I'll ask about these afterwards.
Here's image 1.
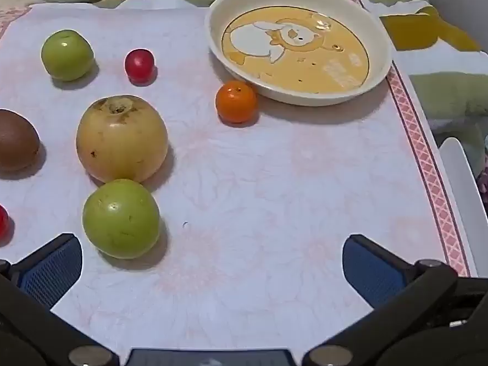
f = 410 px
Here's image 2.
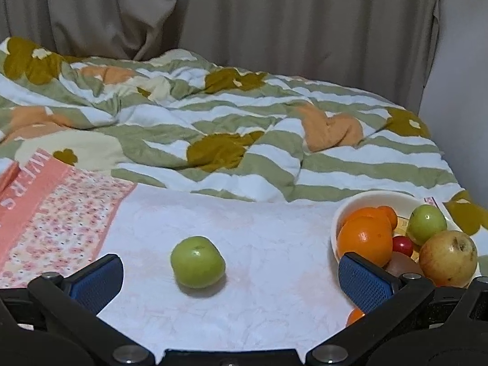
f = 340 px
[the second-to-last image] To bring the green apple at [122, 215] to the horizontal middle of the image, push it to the right.
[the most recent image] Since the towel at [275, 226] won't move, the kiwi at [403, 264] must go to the left in the image to meet it.
